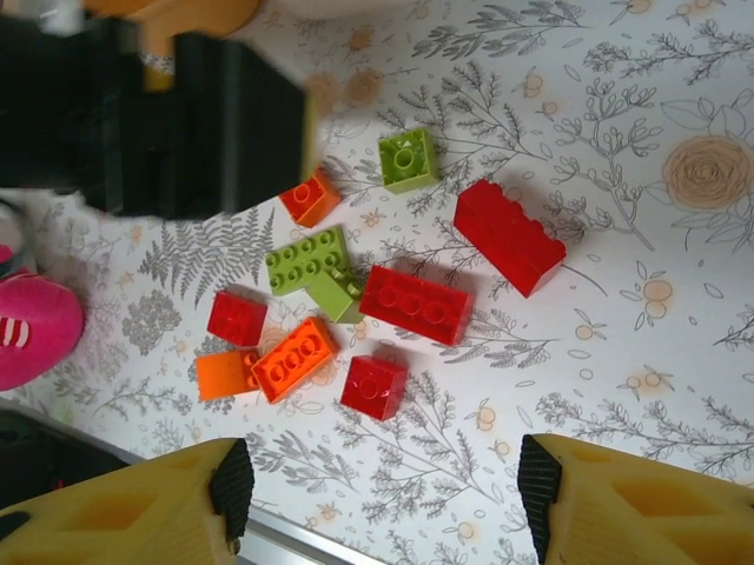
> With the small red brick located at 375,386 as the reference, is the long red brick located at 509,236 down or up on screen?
up
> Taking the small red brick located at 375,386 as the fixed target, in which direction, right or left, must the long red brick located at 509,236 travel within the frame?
left
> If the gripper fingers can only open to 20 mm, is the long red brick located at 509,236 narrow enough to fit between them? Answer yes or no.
No
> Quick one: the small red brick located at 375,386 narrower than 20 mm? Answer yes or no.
No
